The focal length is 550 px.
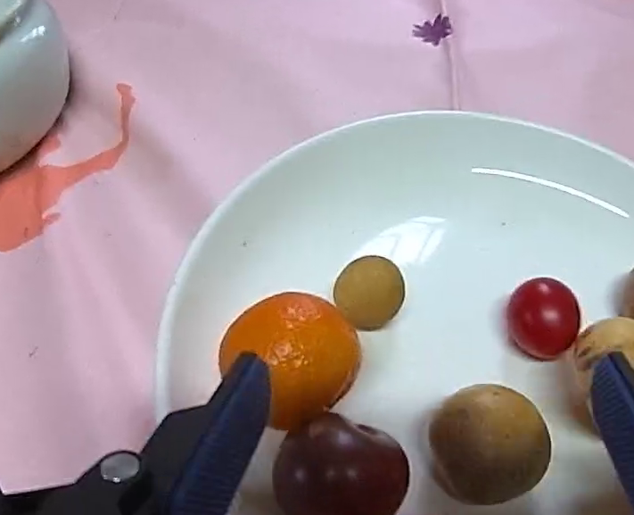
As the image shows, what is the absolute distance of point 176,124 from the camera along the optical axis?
0.929 feet

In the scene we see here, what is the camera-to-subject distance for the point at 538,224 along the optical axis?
0.246 metres

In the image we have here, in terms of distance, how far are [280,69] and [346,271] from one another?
0.164 metres

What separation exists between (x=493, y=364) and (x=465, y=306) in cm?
2.8

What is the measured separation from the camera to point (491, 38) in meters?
0.344

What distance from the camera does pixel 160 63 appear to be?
1.036ft

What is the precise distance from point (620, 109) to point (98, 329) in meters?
0.328

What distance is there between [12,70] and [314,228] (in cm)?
18.0

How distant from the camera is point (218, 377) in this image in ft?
0.618

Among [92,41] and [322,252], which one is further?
[92,41]

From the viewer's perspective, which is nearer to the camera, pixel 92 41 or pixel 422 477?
pixel 422 477

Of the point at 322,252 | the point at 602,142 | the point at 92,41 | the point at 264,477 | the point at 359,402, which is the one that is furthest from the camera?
the point at 92,41

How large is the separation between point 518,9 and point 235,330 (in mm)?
348

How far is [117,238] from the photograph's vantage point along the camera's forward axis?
24.5 centimetres

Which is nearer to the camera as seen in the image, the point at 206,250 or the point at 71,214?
the point at 206,250

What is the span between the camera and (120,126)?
0.944 ft

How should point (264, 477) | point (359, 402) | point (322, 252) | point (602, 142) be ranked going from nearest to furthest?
1. point (264, 477)
2. point (359, 402)
3. point (322, 252)
4. point (602, 142)

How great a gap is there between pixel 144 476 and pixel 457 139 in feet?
0.724

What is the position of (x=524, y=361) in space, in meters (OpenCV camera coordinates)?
(0.081, 0.043, 0.205)

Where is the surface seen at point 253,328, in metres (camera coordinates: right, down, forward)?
(-0.020, 0.022, 0.167)

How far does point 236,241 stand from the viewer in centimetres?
21.7

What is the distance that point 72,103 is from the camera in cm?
30.6

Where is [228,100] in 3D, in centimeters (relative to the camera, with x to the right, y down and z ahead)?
(-5.2, -8.6, 29.7)
